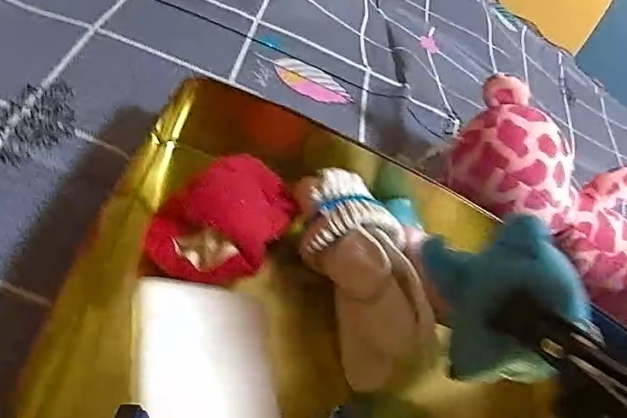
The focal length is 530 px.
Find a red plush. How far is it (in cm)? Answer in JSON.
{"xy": [220, 228], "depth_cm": 22.1}
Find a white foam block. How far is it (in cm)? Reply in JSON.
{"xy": [208, 408], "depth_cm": 19.2}
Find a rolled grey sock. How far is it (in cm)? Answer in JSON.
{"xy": [361, 245], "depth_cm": 24.3}
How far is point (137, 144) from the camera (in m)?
0.285
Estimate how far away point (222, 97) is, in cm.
26.8
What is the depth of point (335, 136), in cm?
27.7
